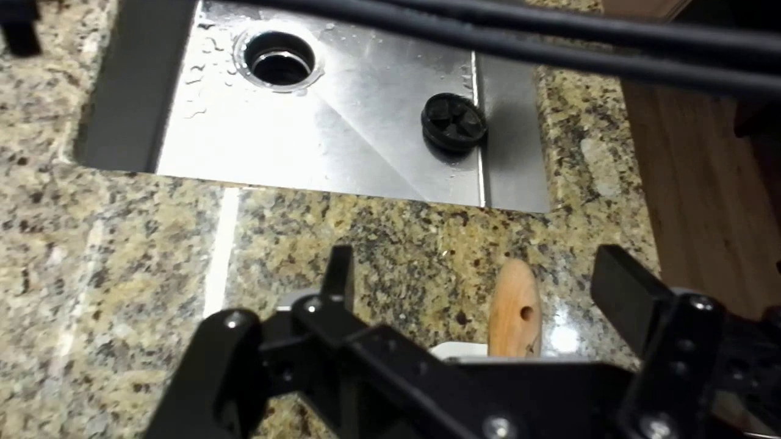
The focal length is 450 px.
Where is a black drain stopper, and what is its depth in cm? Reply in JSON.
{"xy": [451, 116], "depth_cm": 57.4}
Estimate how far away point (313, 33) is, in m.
0.613
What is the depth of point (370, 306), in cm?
32.9
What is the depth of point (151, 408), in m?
0.279
